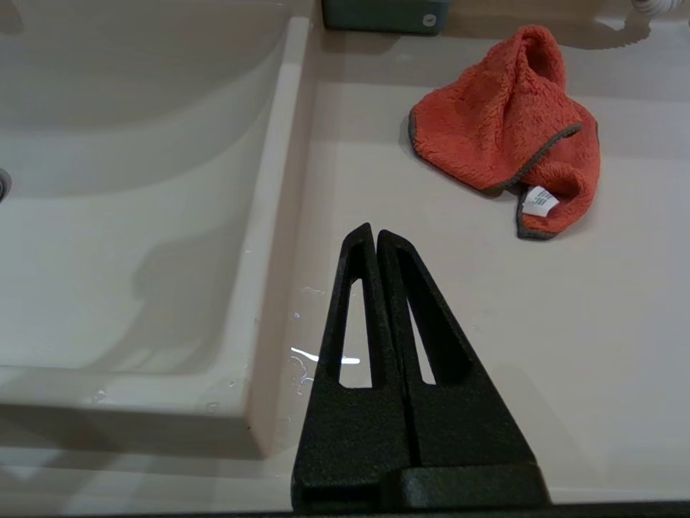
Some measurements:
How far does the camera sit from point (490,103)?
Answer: Roughly 30 centimeters
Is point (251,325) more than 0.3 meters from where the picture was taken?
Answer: No
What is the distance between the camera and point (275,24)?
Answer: Roughly 34 centimeters
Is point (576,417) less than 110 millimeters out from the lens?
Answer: No
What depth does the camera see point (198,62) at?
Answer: Roughly 37 centimeters
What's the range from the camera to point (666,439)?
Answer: Roughly 23 centimeters
